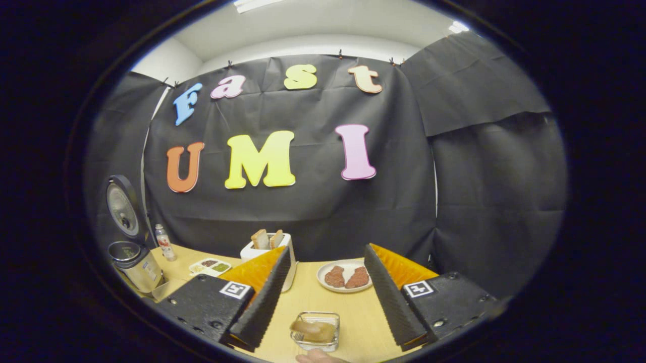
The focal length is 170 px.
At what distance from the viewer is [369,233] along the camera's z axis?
0.749m

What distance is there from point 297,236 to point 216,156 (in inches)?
24.43

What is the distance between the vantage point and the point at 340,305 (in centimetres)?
31.0

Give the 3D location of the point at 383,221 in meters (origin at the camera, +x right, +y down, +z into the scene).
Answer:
(0.294, 0.206, 0.758)

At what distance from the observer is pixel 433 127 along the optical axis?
73.1cm

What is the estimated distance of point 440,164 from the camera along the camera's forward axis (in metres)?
0.728

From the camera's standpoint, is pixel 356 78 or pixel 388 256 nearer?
pixel 388 256

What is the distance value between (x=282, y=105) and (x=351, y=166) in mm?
521

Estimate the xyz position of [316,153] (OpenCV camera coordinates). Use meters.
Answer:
(-0.039, -0.172, 0.761)

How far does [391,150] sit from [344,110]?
0.348m

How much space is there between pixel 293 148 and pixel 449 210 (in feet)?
2.925

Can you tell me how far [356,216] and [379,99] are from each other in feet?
2.484

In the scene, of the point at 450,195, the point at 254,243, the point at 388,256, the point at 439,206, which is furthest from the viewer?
the point at 439,206

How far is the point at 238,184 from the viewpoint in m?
0.706

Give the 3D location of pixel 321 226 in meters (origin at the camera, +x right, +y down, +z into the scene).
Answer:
(-0.015, 0.220, 0.732)

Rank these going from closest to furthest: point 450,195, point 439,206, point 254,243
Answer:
point 254,243 < point 450,195 < point 439,206

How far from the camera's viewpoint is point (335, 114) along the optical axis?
78.1cm

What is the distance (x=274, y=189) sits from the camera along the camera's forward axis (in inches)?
28.66

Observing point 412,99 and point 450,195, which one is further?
point 412,99

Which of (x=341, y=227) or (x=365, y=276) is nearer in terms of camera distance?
(x=365, y=276)

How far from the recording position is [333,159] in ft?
2.483

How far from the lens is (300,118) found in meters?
0.776

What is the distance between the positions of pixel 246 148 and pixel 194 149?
338 mm
